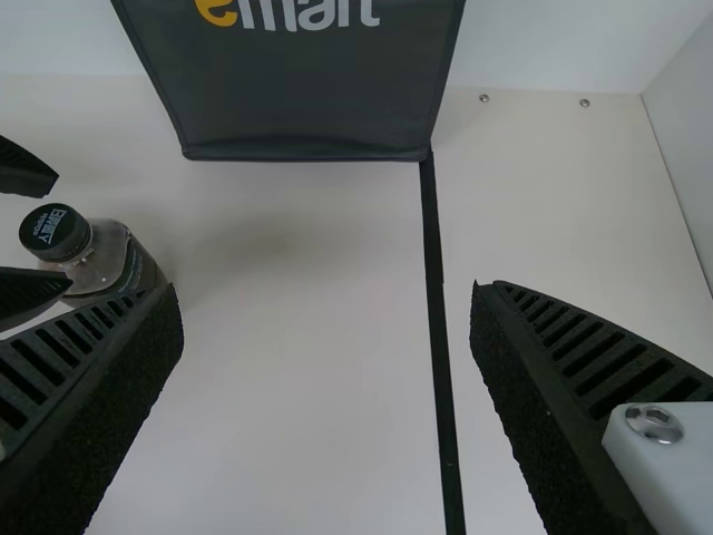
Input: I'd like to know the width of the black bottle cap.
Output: 40 mm
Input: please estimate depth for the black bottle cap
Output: 296 mm
